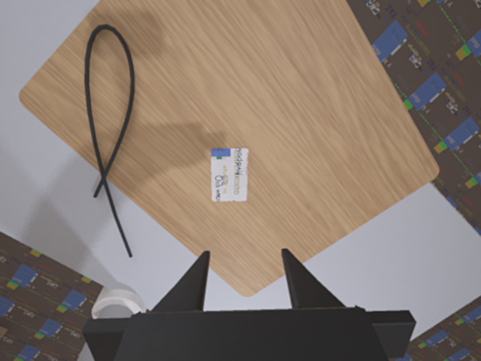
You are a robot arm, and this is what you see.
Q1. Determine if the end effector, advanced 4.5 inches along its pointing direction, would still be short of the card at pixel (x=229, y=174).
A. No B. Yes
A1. B. Yes

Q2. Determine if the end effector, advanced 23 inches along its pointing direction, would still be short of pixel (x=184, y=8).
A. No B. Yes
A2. A. No

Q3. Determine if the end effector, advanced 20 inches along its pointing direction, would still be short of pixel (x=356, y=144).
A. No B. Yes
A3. A. No

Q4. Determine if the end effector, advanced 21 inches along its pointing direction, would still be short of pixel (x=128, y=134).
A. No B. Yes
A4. A. No

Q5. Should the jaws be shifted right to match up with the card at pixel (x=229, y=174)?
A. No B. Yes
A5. A. No

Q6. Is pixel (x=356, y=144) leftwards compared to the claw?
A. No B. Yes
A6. A. No

